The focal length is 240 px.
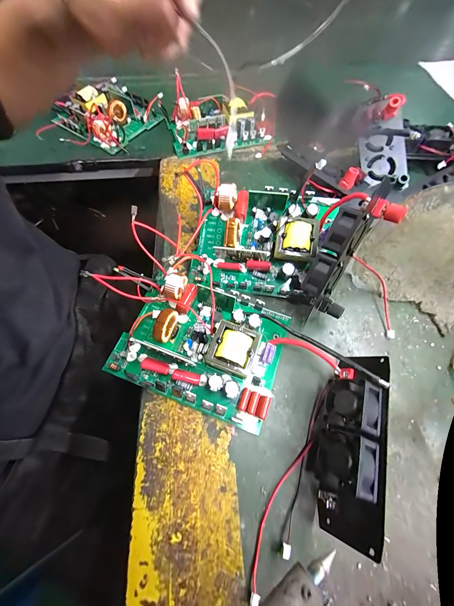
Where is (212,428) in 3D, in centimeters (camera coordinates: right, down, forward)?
(-1.4, 12.1, 23.1)

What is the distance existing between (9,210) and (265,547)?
1.306 ft

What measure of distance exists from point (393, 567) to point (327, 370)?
153 millimetres

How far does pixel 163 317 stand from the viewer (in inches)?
9.28

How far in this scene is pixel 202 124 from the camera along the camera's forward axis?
39.7 centimetres

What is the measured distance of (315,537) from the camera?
19.3 centimetres

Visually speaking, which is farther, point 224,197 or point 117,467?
point 117,467

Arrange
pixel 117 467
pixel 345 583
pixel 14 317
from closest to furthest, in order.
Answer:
pixel 345 583 < pixel 14 317 < pixel 117 467

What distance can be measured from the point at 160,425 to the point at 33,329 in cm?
17.8

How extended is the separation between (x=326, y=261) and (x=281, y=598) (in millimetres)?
230

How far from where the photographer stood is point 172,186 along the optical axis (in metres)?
0.370

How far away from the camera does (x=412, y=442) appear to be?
225 mm

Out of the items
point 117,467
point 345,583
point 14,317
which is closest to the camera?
point 345,583

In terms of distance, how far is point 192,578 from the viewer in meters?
0.185

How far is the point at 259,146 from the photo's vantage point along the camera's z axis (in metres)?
0.409

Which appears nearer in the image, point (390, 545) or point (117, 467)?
point (390, 545)

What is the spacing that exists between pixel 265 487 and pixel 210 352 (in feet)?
0.413

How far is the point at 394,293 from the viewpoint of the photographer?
28.3cm

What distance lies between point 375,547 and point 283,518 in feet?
0.227

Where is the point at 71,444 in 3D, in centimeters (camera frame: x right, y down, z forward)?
(-20.5, 18.6, 31.7)

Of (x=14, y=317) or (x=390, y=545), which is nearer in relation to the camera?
(x=390, y=545)

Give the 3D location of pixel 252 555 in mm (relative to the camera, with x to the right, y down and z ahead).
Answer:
(20, 202, 193)

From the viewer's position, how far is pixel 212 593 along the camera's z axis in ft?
0.599
